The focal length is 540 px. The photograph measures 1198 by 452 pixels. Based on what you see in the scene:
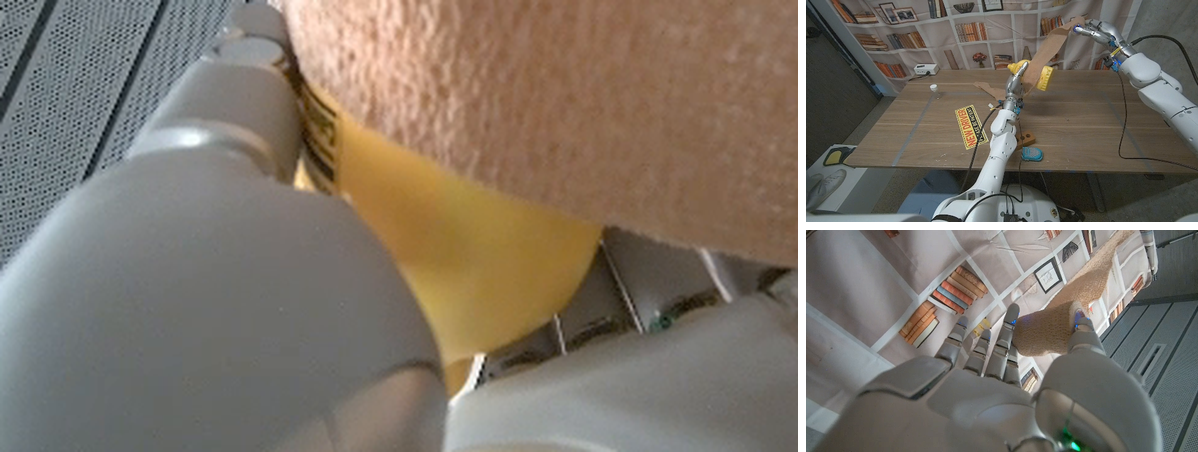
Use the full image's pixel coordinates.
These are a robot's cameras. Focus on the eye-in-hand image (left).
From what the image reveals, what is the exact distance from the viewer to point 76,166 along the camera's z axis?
1392mm

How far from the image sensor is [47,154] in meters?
1.342

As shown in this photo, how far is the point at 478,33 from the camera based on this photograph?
0.070 metres

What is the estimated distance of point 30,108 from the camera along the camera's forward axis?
1.295 metres

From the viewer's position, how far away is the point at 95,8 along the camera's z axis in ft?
4.320

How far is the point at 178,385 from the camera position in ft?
0.162

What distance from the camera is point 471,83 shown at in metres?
0.073

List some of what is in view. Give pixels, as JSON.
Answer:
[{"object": "yellow bottle", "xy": [473, 250]}]

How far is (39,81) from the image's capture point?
4.231 ft
